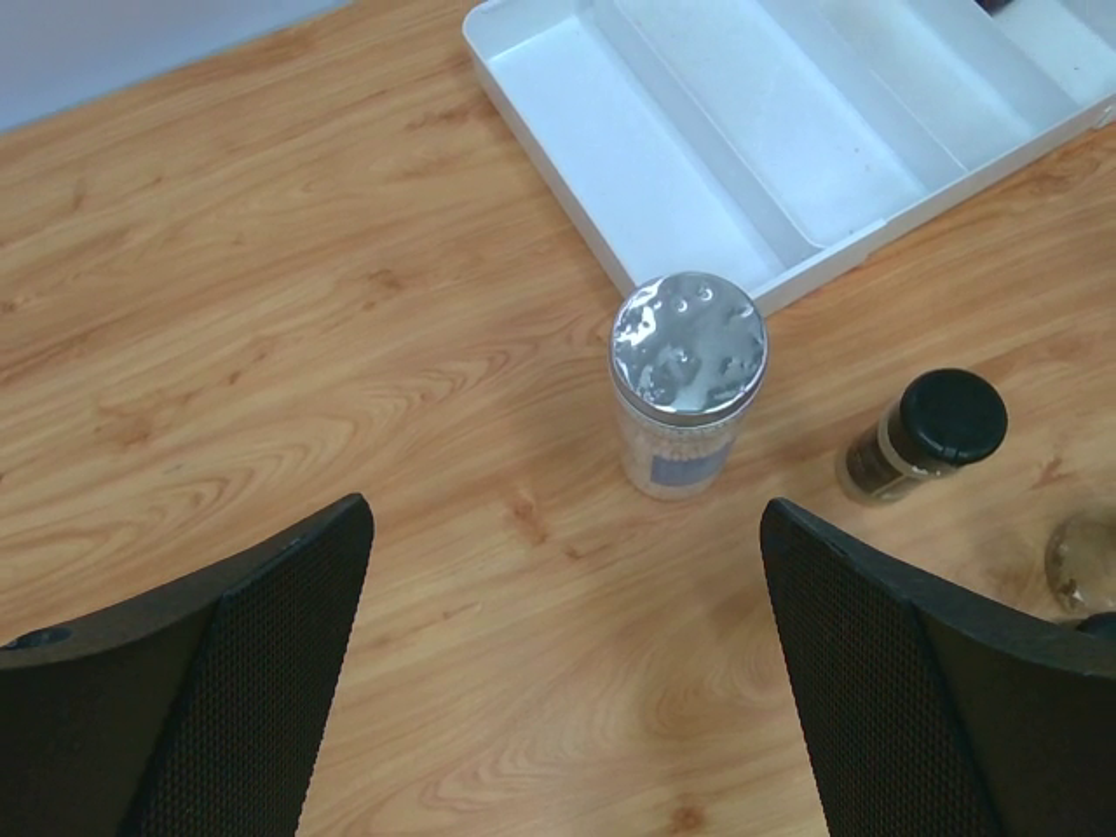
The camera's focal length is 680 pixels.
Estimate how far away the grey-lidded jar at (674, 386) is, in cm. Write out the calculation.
Physical size ≈ 5.1 cm
Opposite edges: (614, 386), (759, 386)
Size in pixels = 759 - 614 = 145 px
Distance = focal length × physical size / size in pixels = 680 × 5.1 / 145 = 23.9 cm
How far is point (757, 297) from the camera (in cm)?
36.1
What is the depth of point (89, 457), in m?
0.420
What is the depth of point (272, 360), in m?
0.428
